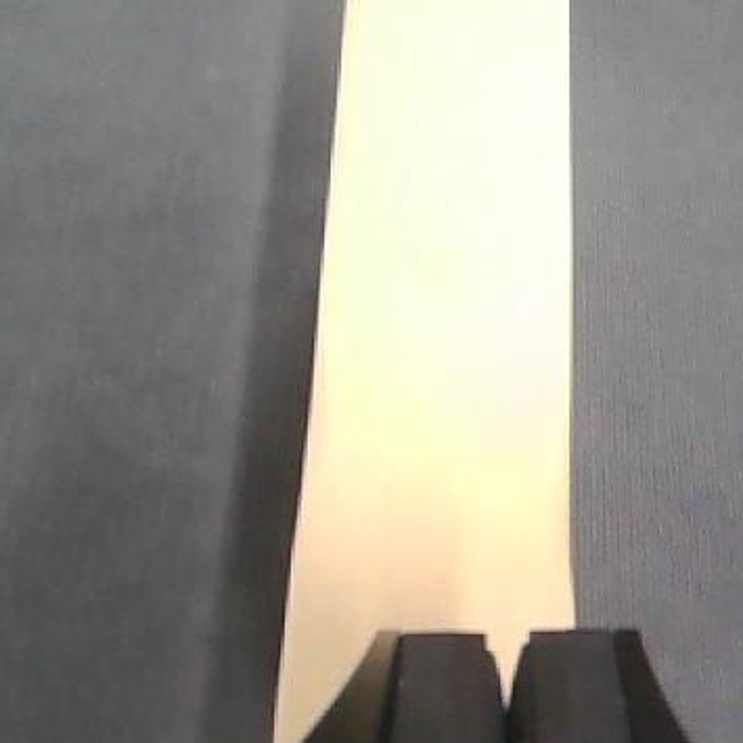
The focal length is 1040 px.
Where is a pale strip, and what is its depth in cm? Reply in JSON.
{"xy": [436, 465], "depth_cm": 18.2}
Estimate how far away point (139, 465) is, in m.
0.35
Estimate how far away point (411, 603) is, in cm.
16.9
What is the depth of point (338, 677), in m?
0.17
